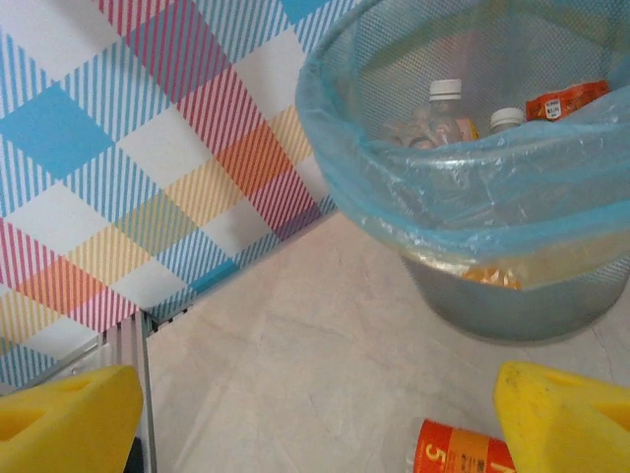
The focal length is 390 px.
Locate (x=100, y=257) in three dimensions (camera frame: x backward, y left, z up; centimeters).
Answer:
(-57.0, 31.0, -2.9)

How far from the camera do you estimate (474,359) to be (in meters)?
0.39

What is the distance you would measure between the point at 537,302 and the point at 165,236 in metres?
0.49

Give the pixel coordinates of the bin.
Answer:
(512, 297)

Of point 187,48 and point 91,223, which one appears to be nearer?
point 187,48

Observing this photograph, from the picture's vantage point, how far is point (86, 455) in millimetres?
73

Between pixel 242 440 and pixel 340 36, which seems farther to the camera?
pixel 242 440

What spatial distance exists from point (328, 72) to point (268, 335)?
343mm

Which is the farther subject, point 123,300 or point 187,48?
point 123,300

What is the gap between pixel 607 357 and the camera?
349 millimetres

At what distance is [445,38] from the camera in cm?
36.9

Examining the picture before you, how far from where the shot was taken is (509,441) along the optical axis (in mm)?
88

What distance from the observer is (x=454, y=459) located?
0.30 metres

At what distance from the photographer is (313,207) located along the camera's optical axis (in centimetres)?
66.2

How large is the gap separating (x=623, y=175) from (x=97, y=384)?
0.690ft

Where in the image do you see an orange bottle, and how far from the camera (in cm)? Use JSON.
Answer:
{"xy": [463, 448], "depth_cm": 30.1}

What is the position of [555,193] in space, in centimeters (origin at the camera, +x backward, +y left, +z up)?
(-17.8, -11.4, 2.1)

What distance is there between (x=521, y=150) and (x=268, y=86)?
401mm

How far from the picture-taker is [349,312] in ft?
1.60
